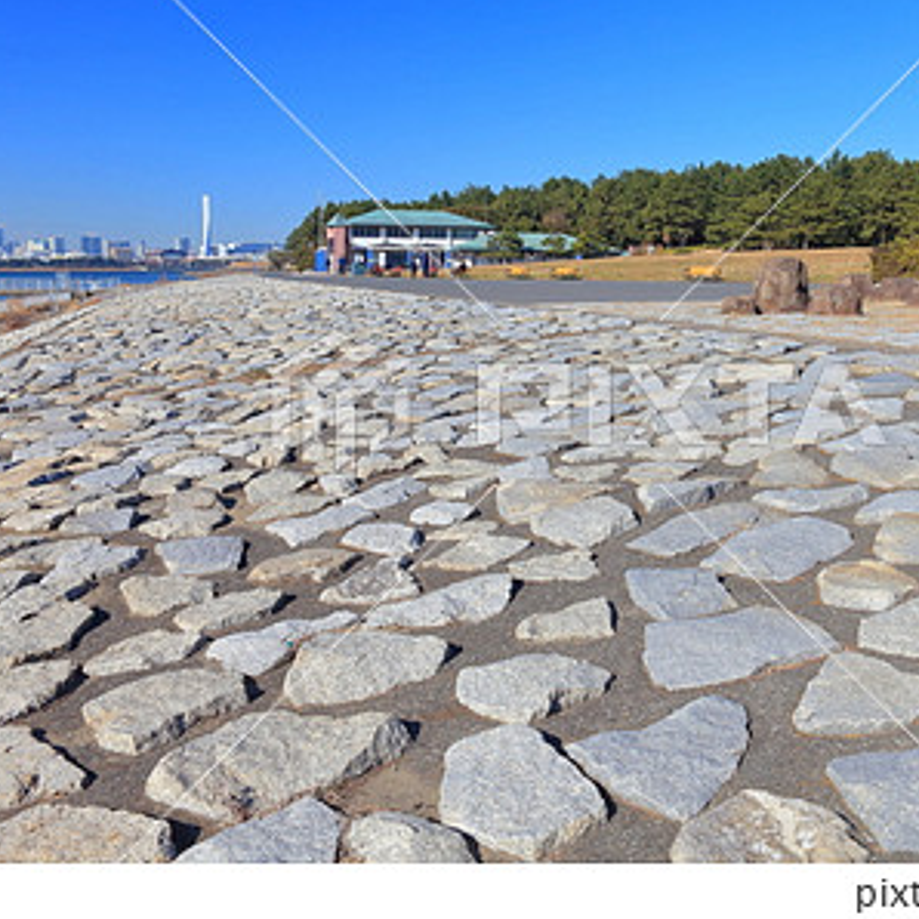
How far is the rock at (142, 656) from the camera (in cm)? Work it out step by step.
Endpoints: (81, 667), (202, 638)
Physical size: about 33.3 cm
Size in pixels = sqrt((202 - 81)^2 + (667 - 638)^2) = 124 px
Focal length: about 870 px
Depth = focal length * physical size / size in pixels = 870 * 33.3 / 124 = 233.6 cm
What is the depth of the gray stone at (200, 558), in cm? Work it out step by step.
Endpoints: (157, 555), (245, 545)
Physical size: about 31.2 cm
Size in pixels = sqrt((245 - 157)^2 + (555 - 545)^2) = 89 px
Depth = focal length * physical size / size in pixels = 870 * 31.2 / 89 = 305.0 cm
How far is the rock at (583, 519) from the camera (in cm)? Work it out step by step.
Endpoints: (534, 534), (632, 510)
Physical size: about 37.3 cm
Size in pixels = sqrt((632 - 534)^2 + (534 - 510)^2) = 101 px
Depth = focal length * physical size / size in pixels = 870 * 37.3 / 101 = 321.3 cm
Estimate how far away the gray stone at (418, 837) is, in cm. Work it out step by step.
Endpoints: (343, 845), (472, 845)
Physical size: about 22.8 cm
Size in pixels = 472 - 343 = 129 px
Depth = focal length * physical size / size in pixels = 870 * 22.8 / 129 = 153.8 cm
